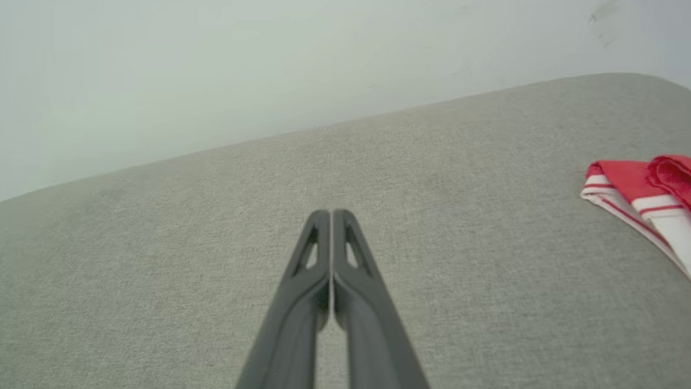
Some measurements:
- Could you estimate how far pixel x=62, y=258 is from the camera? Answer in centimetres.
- 36 centimetres
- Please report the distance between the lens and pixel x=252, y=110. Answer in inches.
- 27 inches
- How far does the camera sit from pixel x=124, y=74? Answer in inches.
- 26 inches
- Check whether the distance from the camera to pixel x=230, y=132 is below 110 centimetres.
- yes
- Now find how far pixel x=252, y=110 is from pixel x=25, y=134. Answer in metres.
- 0.51 metres
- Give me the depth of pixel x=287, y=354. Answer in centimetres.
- 6 centimetres
